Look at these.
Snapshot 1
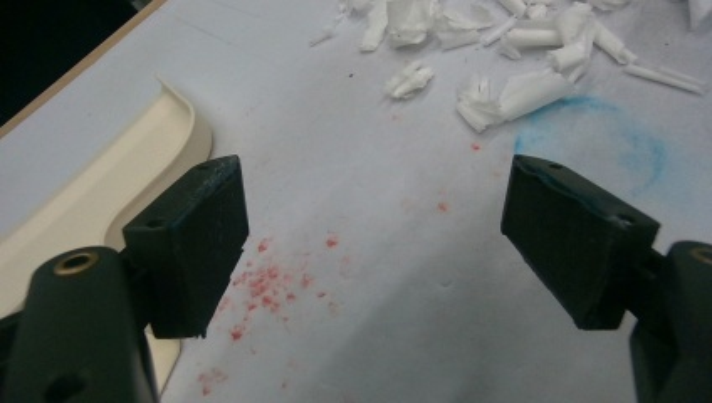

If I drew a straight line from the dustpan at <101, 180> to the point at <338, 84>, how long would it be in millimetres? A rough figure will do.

I get 160 mm.

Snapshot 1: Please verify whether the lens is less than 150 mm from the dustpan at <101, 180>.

No.

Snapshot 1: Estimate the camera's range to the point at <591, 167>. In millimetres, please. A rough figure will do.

Looks like 124 mm.

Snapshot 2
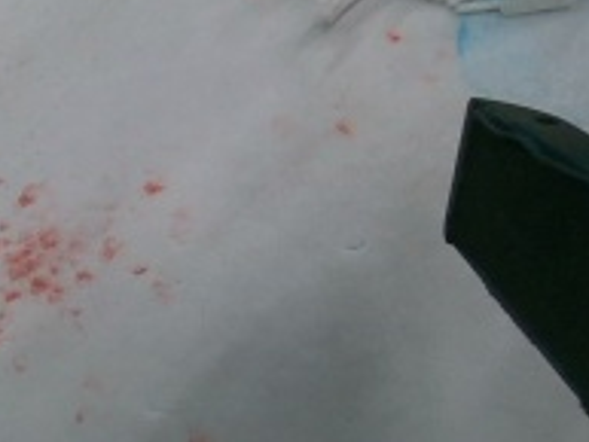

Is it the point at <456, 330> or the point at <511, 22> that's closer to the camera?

It's the point at <456, 330>.

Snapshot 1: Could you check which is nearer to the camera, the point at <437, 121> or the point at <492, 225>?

The point at <492, 225> is closer to the camera.

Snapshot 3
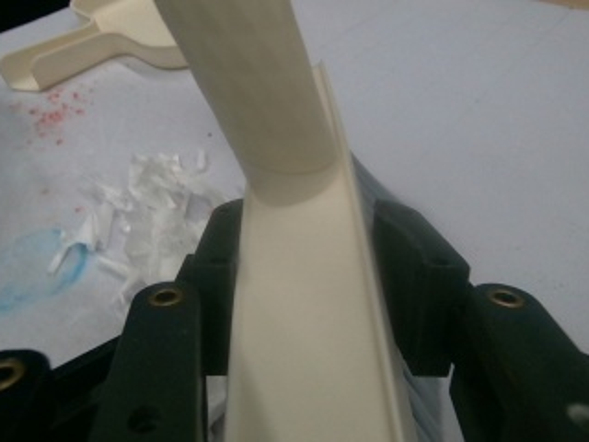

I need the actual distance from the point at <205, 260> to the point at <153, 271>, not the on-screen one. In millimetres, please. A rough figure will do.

Just about 100 mm.

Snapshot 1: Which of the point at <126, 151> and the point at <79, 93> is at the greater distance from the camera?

the point at <79, 93>

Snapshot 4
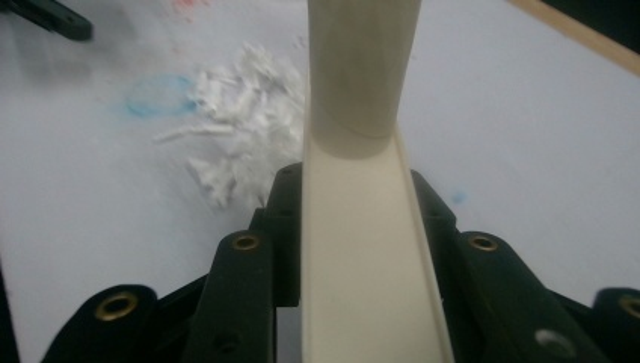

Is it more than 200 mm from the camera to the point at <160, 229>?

No.

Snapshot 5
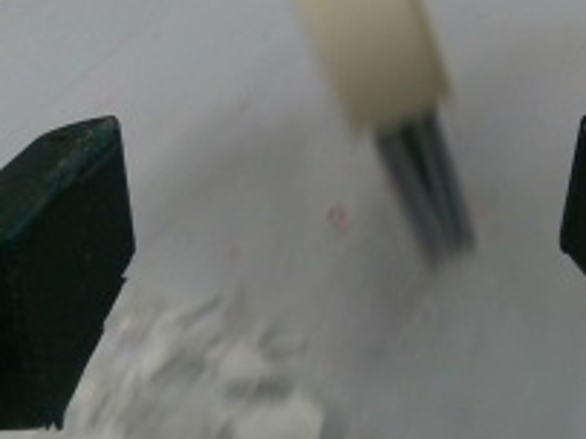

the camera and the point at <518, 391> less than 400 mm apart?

Yes.

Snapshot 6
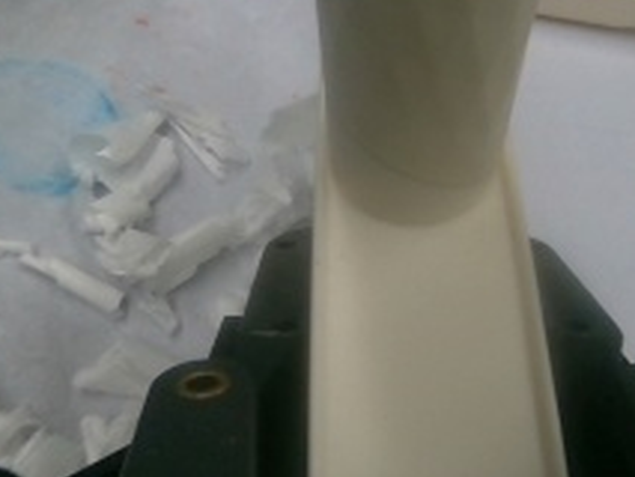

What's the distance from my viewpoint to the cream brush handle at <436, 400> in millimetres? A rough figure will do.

75 mm.

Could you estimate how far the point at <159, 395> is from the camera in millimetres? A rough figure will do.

Somewhere near 71 mm.

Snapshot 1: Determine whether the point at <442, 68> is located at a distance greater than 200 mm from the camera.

No.

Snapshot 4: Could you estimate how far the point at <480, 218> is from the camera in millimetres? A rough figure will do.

The depth is 200 mm.

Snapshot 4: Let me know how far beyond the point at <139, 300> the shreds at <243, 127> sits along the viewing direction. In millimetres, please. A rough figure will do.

155 mm more distance.

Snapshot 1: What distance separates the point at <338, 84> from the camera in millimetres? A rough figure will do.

194 mm.

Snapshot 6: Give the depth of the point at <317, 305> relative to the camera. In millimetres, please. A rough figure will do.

Roughly 85 mm from the viewpoint.

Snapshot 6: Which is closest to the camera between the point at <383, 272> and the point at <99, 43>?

That's the point at <383, 272>.

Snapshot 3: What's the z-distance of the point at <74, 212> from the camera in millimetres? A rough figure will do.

The camera is 202 mm from the point at <74, 212>.

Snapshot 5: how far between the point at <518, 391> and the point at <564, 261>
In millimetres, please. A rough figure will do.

It's about 62 mm.

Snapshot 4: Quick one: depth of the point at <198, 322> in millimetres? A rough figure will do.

Maybe 53 mm.

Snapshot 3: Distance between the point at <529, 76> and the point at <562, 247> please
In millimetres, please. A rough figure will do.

They're about 137 mm apart.

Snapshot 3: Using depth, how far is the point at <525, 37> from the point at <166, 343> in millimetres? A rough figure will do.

Best guess: 327 mm.

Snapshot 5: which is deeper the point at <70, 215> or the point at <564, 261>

My answer is the point at <564, 261>.

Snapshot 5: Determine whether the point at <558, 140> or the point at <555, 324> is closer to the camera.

The point at <555, 324> is nearer the lens.

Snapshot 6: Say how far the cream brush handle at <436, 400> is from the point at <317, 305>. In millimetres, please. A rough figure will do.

It's about 20 mm.

